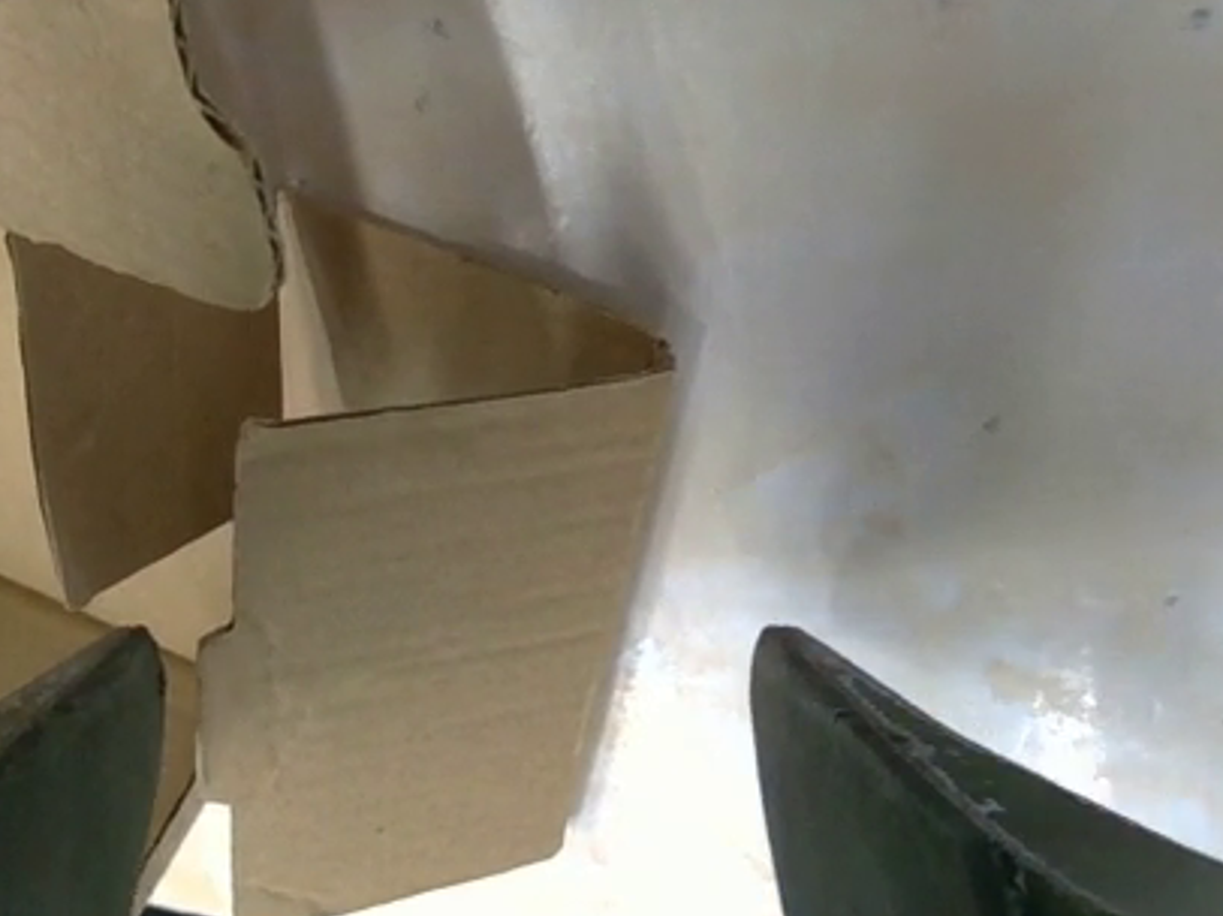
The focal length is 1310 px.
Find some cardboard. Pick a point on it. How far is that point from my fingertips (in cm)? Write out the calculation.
Where the fingertips would meet: at (457, 650), depth ≈ 14.9 cm
Cardboard: at (441, 507), depth ≈ 13.3 cm
Forward = object depth − fingertip depth = 13.3 − 14.9 = -1.6 cm
Right of the fingertips ≈ -0.1 cm
Down from the fingertips ≈ -1.7 cm
Straight-line distance = √(forward² + right² + down²) = √((-1.6)² + (-0.1)² + (-1.7)²) = 2.3 cm
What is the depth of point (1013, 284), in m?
0.127
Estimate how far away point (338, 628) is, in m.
0.136
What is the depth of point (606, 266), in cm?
14.6
